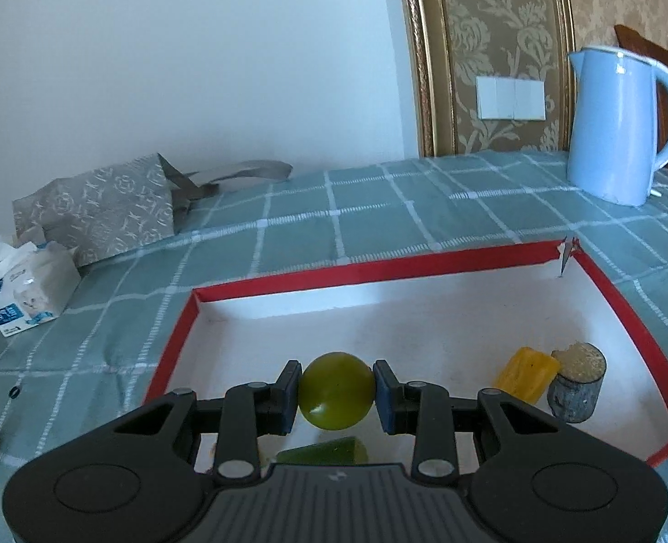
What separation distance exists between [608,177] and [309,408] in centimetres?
50.9

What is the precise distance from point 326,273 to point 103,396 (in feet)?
0.687

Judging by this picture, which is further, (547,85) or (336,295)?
(547,85)

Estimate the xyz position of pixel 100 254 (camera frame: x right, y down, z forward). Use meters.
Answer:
(-0.331, -0.028, 0.401)

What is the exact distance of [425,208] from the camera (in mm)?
396

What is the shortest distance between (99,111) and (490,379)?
2.750 feet

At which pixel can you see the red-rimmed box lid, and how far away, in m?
[295,278], 0.260 m

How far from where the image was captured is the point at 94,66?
0.504 meters

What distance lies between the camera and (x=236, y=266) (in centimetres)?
34.8

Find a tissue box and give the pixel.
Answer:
[26, 294]

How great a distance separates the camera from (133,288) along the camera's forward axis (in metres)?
0.343

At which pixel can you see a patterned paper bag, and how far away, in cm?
(99, 207), 39.2 cm

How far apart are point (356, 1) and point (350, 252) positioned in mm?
554

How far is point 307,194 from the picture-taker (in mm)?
479

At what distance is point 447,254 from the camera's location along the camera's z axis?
0.825 feet

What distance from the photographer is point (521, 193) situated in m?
0.408

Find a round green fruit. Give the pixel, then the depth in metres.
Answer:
[338, 390], 0.126 metres

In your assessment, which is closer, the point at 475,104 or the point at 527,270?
the point at 527,270

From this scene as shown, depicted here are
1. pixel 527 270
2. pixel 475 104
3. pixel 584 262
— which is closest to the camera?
pixel 584 262

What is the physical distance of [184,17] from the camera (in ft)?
1.622

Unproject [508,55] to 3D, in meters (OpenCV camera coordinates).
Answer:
(0.351, -0.444, 0.523)
